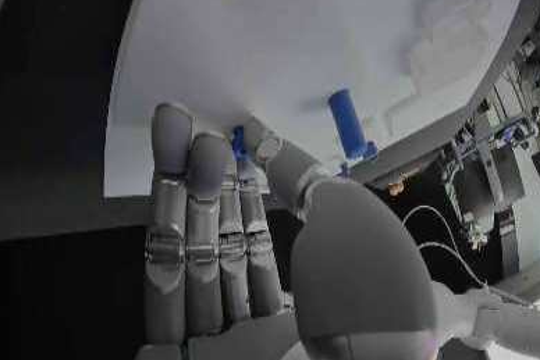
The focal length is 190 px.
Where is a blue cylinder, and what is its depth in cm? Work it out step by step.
Location: (343, 109)
Edge pixels: (337, 92), (358, 156)
Span in the image = √((358 - 337)² + (156 - 92)²) = 67 px
Actual span ≈ 3.6 cm
Depth = focal length · actual span / span in the image = 190 · 3.6 / 67 = 10.2 cm
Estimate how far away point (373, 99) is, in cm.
15.5
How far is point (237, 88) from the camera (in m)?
0.104
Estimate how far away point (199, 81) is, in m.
0.089
